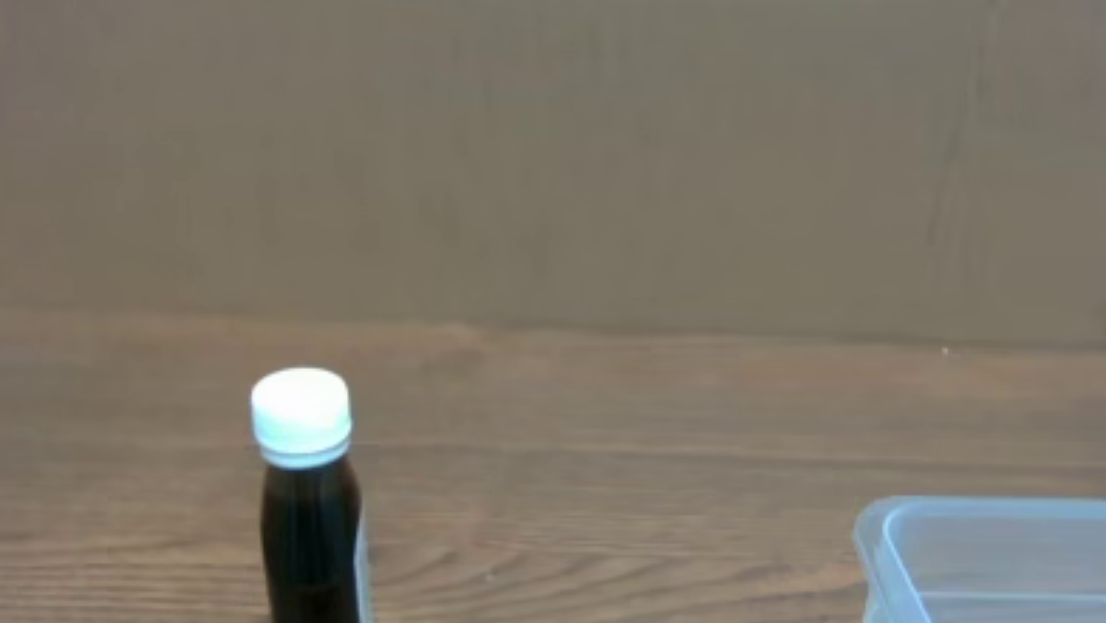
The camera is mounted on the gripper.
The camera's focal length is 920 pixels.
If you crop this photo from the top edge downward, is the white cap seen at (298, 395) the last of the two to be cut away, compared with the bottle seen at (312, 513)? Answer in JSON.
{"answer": "no"}
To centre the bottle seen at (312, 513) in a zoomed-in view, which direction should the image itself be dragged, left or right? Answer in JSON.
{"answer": "right"}
